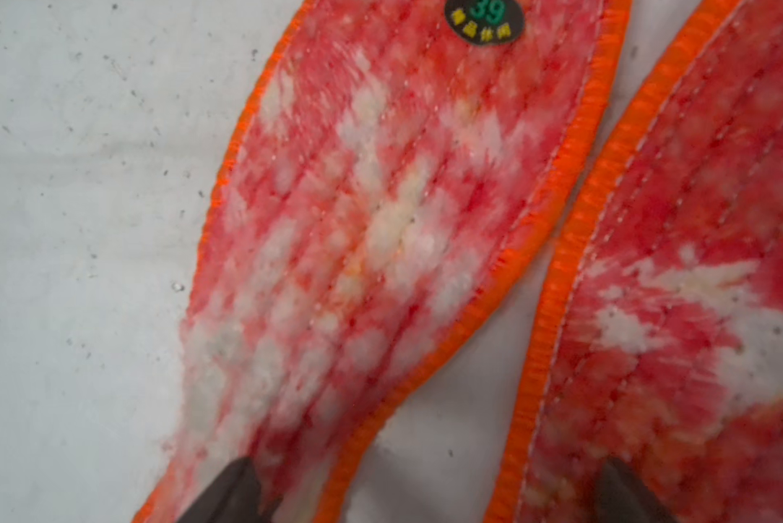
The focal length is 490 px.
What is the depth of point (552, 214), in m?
0.098
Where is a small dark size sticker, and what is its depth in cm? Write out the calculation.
Pixel: (484, 11)
Edge pixels: (445, 15), (524, 15)
Apparent size = 524 - 445 = 79 px
Actual size ≈ 1.7 cm
Depth = focal length * actual size / apparent size = 490 * 1.7 / 79 = 10.5 cm
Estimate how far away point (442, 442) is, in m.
0.109
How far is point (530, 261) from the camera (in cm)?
9.9
